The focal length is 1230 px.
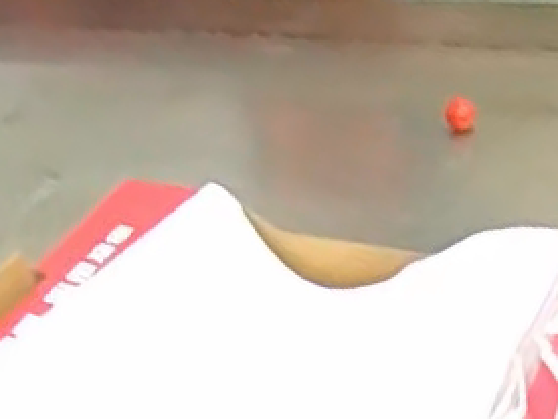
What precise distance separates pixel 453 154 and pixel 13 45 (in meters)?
0.571

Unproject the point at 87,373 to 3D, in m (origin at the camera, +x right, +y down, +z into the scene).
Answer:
(-0.116, 0.102, 0.785)

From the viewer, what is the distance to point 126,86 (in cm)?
133.6

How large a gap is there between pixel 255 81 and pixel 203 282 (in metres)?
0.492

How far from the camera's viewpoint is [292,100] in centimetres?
124.9

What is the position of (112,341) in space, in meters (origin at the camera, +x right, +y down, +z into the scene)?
(-0.103, 0.084, 0.801)

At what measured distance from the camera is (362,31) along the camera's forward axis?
1314 millimetres

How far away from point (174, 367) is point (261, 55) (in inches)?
23.17

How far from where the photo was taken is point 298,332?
845mm

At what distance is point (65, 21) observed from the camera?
1461 mm

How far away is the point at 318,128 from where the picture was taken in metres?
1.187

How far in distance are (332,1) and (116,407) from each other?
66.6cm

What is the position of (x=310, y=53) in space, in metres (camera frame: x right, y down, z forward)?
(0.035, -0.163, 1.320)

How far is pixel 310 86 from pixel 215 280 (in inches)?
18.27

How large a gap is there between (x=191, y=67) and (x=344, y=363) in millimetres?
579

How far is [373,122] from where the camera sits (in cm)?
117.8

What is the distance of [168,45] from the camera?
1386 mm

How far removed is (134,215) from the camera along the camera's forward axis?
918 mm
